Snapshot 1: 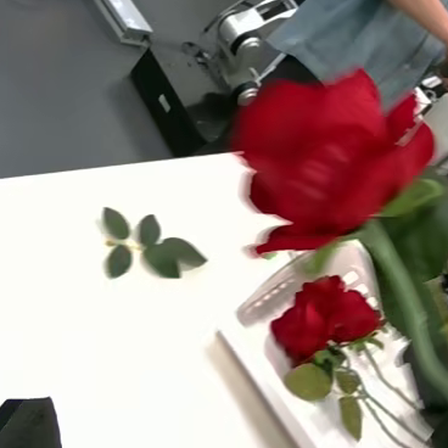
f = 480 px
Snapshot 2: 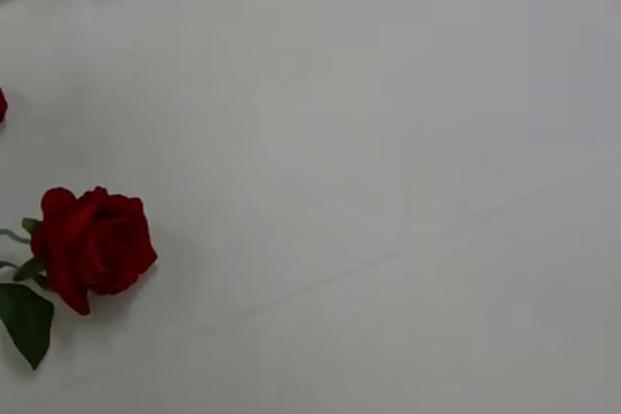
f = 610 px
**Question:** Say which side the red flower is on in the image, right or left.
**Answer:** Left

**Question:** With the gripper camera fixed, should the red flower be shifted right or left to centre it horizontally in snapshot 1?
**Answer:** Left

